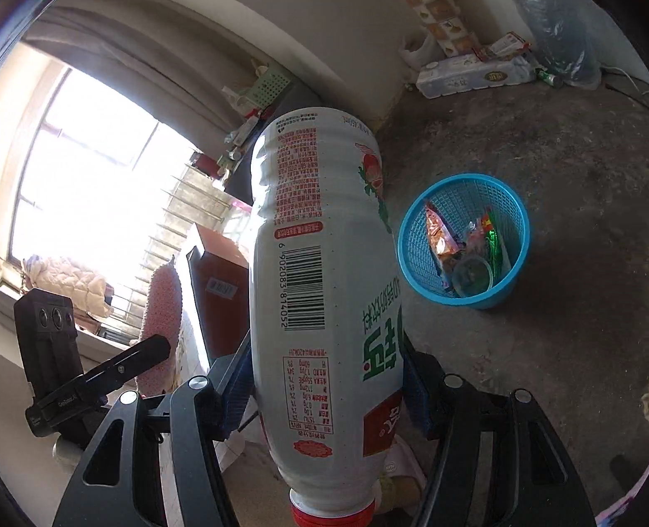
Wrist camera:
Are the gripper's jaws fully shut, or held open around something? Held open around something
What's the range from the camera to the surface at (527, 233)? 30.5 centimetres.
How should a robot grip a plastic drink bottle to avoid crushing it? Gently but firmly around its body
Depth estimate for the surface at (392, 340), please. 8.4 centimetres.
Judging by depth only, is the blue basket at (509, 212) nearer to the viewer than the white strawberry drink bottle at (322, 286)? No.
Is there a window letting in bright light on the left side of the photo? Yes, there is
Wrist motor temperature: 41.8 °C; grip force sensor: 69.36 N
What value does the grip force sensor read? 69.36 N
